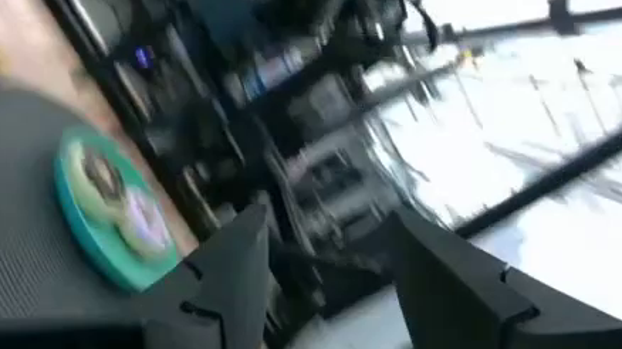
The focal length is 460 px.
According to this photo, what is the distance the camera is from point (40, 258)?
321 millimetres

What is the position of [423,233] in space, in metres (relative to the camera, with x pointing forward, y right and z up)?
(0.092, 0.022, -0.011)

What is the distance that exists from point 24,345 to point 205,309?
27 millimetres

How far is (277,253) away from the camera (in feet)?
2.766

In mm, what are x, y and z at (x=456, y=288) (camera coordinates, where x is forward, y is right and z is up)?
(76, 23, -18)

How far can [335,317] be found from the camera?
832mm

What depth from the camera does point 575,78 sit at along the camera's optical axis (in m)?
3.059

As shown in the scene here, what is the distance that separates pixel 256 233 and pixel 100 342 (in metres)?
0.053

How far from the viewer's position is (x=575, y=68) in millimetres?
3041

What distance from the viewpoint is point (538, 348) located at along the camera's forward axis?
57 millimetres

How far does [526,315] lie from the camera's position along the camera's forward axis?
6.3 cm

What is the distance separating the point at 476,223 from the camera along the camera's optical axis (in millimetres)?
864

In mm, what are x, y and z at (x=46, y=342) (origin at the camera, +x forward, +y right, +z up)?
(35, -20, -13)

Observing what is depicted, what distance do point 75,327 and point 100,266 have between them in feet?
1.283

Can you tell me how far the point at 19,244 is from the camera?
0.308 meters
